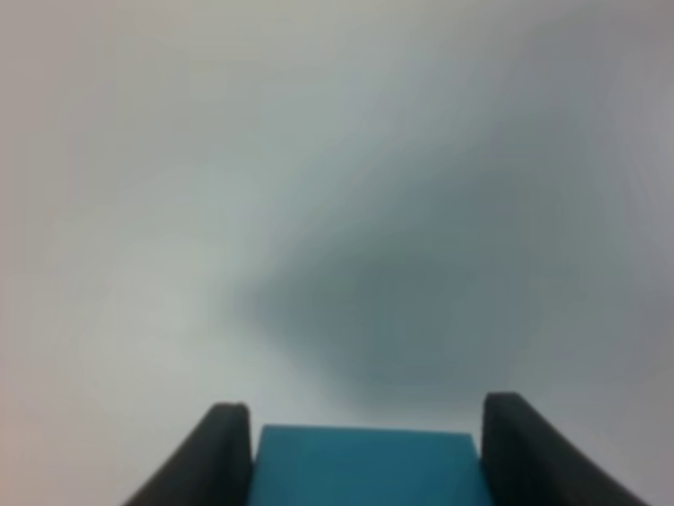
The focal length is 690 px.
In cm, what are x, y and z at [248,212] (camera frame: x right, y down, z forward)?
(-2.8, -1.3, 22.0)

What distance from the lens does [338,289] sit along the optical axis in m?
0.222

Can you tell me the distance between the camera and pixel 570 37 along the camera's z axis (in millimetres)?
214

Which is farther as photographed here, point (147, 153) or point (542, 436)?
point (147, 153)

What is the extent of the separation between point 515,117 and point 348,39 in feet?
0.187

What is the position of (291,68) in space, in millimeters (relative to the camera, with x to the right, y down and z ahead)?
(-14, -57, 216)

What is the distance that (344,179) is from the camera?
219 mm

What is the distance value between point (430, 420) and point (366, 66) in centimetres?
11.5

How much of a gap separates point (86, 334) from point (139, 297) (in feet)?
0.070

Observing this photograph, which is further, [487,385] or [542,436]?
[487,385]

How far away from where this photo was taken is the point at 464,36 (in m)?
0.214

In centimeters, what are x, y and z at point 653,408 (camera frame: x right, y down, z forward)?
(10.1, 5.0, 22.3)

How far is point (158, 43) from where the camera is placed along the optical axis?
21.6cm

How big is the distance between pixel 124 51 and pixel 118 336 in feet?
0.296

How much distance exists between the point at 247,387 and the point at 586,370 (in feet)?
0.359

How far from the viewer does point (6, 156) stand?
0.721 feet

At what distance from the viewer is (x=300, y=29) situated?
8.47 inches

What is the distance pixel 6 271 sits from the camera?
22.3 cm

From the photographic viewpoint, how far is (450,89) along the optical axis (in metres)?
0.216

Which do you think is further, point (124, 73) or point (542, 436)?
point (124, 73)

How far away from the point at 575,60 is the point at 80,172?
0.158 m
